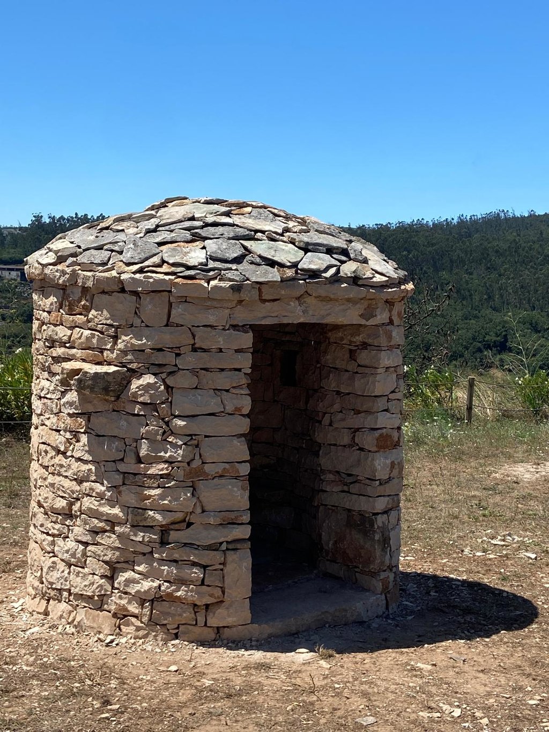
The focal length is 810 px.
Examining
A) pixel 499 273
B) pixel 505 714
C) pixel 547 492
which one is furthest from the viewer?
pixel 499 273

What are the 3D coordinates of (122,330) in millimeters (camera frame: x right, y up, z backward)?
(-1016, 240, -5426)

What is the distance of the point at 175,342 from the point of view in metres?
5.33

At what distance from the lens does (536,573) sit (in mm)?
7441

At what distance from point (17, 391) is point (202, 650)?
24.2 feet

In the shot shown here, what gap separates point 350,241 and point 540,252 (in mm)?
24554

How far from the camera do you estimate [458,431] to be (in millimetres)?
12977

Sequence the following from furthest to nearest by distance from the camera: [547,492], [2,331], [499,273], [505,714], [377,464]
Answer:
[499,273] > [2,331] > [547,492] > [377,464] > [505,714]

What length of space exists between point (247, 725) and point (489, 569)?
372 centimetres

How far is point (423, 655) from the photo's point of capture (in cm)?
558

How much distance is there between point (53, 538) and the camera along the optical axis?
5.90 meters

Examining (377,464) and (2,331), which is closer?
(377,464)

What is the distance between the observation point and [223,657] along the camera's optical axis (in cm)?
531

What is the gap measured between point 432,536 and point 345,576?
7.07 ft

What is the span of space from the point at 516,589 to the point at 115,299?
14.1ft

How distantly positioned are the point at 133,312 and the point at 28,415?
707cm

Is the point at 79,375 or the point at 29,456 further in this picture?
the point at 29,456

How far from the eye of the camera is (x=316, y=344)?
703 centimetres

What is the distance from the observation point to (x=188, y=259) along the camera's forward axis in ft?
17.7

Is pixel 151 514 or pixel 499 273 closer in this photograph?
pixel 151 514

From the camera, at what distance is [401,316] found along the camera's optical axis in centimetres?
629

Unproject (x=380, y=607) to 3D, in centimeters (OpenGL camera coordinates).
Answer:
(83, -188, -634)

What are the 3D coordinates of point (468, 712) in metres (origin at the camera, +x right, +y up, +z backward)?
(1.14, -2.04, -4.78)
